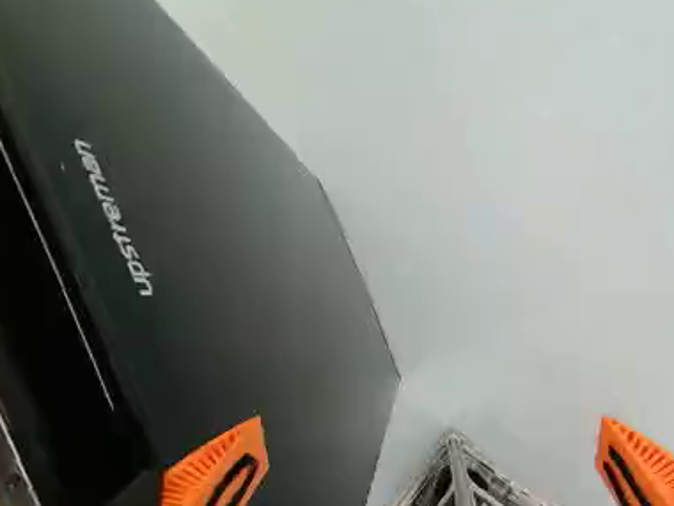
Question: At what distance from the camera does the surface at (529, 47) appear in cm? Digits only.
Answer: 91.8

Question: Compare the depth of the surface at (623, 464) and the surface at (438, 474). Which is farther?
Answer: surface at (438, 474)

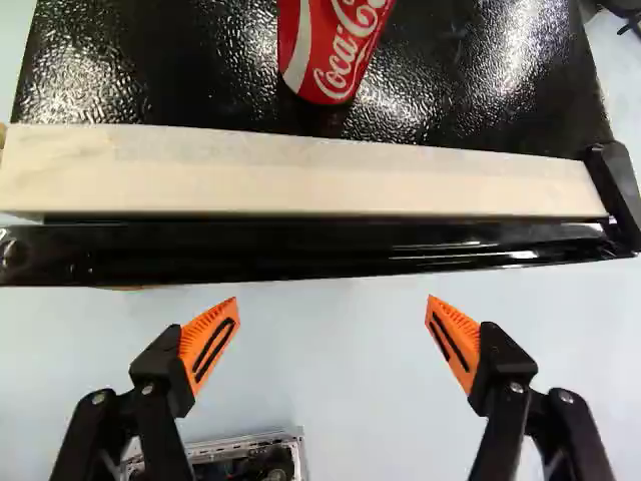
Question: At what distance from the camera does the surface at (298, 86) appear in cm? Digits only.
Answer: 15.3

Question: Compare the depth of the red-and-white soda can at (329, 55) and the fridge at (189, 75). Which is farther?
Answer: fridge

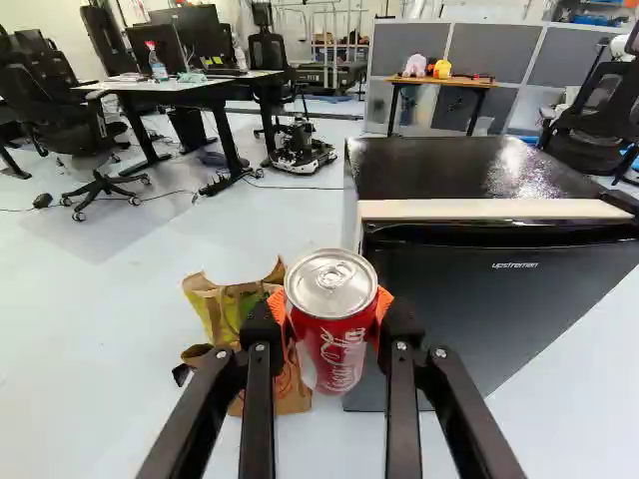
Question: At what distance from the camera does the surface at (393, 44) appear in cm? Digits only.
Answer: 266.7

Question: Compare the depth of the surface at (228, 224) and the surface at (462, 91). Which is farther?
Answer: surface at (462, 91)

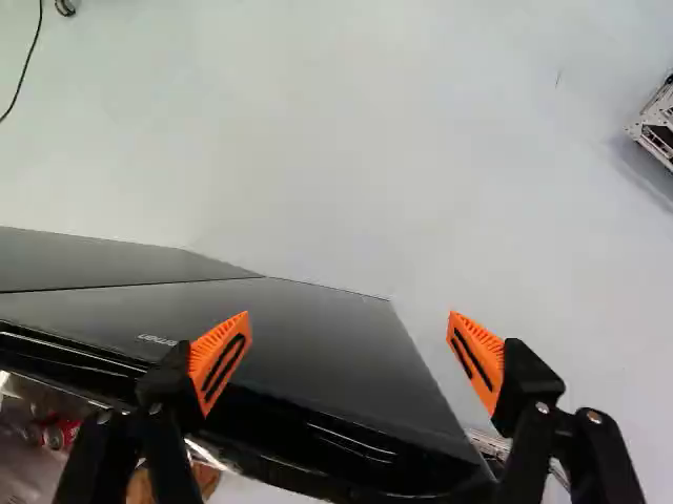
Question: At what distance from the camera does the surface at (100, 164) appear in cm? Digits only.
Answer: 107.3

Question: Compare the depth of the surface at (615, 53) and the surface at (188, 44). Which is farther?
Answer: surface at (188, 44)

